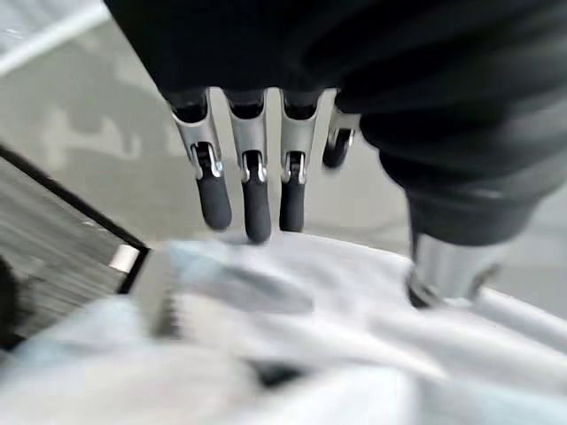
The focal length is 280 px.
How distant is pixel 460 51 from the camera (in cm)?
4.2

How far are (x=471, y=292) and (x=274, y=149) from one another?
32.9 cm

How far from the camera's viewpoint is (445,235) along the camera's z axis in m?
0.08

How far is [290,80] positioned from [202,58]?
0.88 inches

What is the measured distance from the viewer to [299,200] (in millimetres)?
160

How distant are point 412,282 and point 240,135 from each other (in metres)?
0.10

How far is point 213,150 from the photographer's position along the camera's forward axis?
129mm

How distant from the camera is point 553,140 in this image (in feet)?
0.17

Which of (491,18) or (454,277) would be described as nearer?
(491,18)

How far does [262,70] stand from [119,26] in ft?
0.11

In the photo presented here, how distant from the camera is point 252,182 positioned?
0.14 meters

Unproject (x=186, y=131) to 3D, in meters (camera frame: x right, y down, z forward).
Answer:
(-0.044, -0.041, 0.119)

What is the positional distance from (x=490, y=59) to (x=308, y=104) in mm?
86

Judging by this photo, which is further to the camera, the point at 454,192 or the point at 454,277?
the point at 454,277

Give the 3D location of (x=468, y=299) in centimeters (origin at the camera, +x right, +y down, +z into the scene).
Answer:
(6.1, 2.4, 9.5)

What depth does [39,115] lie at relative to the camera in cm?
44.8

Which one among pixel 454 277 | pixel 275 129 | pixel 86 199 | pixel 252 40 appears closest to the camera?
pixel 252 40

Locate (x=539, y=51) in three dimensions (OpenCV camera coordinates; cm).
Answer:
(3.5, -2.5, 3.9)

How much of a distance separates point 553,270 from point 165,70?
1.910 ft

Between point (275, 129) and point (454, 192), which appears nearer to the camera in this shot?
point (454, 192)

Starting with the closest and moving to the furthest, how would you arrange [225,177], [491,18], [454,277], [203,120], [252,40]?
[491,18], [252,40], [454,277], [203,120], [225,177]

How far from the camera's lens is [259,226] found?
0.16 meters

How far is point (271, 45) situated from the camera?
0.201ft
